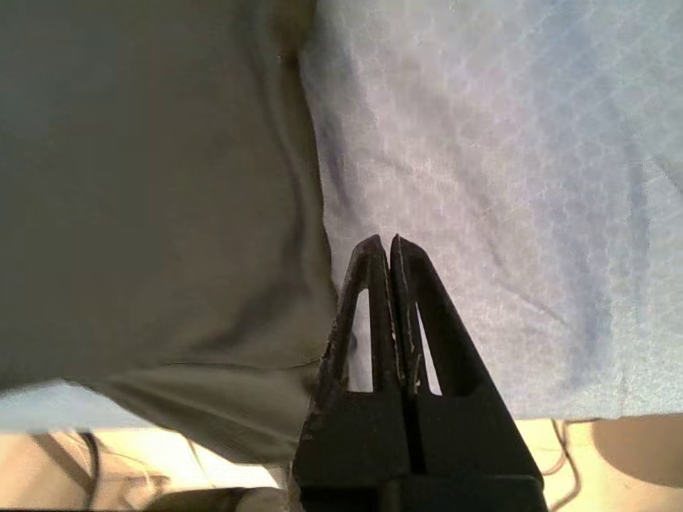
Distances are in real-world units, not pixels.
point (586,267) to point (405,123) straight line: 0.09 m.
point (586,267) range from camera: 0.17 m.
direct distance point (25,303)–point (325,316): 0.17 m.
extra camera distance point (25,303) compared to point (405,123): 0.08 m.
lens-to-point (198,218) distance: 0.18 m.
